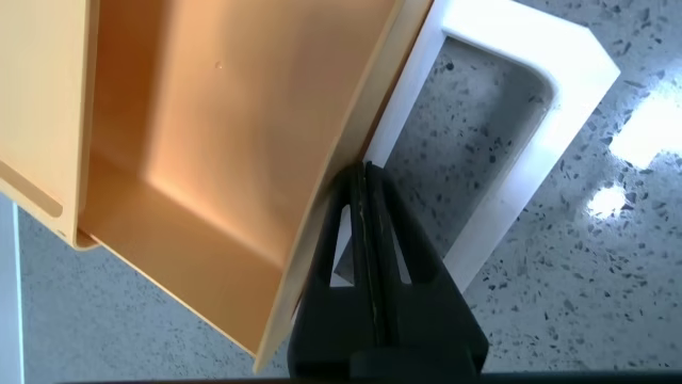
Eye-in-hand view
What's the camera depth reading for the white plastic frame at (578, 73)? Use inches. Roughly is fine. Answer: approx. 4 inches
